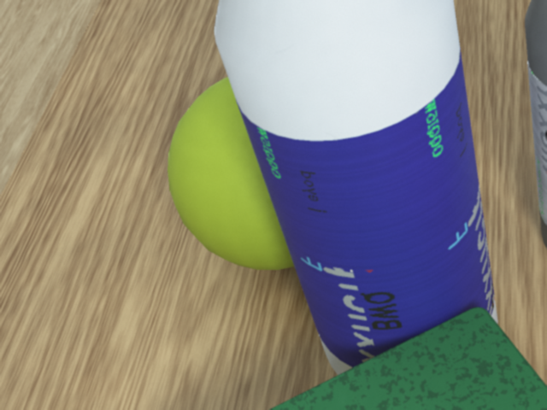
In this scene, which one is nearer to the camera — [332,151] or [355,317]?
[332,151]

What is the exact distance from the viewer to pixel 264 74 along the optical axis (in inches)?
9.31

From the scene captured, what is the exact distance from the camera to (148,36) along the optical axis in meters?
0.53

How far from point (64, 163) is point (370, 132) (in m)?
0.26

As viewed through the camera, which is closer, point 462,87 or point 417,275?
point 462,87

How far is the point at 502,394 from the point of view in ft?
0.90

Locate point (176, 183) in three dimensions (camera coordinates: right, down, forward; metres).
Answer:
(-0.036, -0.008, 0.354)

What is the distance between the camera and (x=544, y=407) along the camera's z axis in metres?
0.27

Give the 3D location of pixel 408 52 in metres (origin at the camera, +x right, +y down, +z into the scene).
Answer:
(0.033, -0.037, 0.232)

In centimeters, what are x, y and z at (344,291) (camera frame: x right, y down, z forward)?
(2.1, 2.6, 29.0)

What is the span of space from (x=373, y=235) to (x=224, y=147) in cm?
8.8

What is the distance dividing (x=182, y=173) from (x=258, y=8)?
0.418ft

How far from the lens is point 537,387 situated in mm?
272

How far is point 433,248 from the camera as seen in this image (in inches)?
10.93

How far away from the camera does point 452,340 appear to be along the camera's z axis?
0.954 ft

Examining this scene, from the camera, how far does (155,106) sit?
19.06 inches

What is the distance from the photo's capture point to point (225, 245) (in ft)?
1.15

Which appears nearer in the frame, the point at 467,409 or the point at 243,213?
the point at 467,409

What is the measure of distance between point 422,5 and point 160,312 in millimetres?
195

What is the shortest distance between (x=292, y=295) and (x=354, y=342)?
2.59 inches

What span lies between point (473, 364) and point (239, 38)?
0.12 meters

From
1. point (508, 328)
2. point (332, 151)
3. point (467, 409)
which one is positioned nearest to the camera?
point (332, 151)

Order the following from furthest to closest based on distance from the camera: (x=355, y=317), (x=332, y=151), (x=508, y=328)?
(x=508, y=328), (x=355, y=317), (x=332, y=151)
